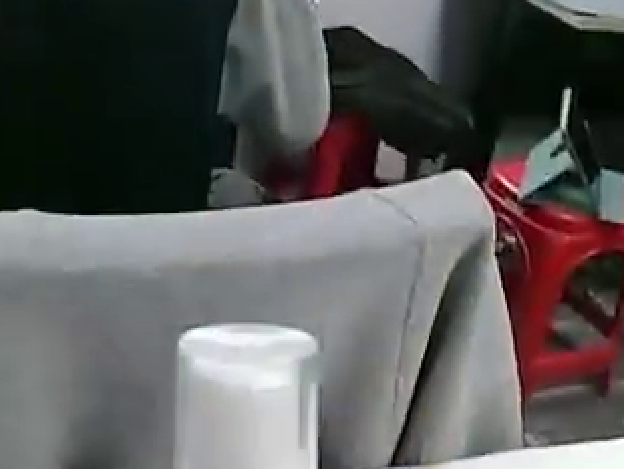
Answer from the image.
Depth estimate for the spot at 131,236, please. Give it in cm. 42.7 cm
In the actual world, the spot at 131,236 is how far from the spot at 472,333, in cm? 22.8 cm
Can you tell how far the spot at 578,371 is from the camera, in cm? 177.8 cm
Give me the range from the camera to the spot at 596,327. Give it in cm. 185.4 cm
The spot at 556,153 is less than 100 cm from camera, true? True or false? false
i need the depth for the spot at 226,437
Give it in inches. 4.4 in
